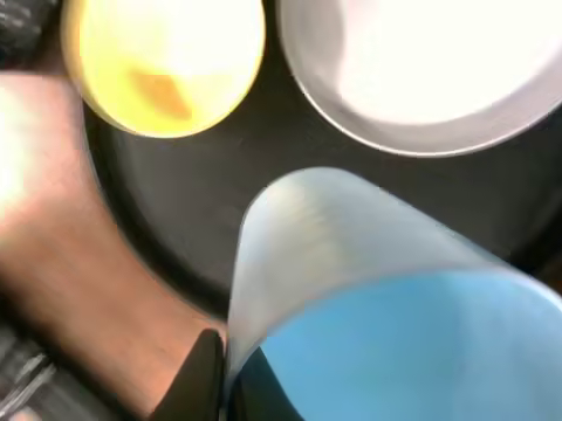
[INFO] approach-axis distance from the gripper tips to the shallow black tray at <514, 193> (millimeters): 166
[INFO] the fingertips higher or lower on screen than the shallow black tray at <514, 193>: lower
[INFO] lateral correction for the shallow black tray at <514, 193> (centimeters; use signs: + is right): +19
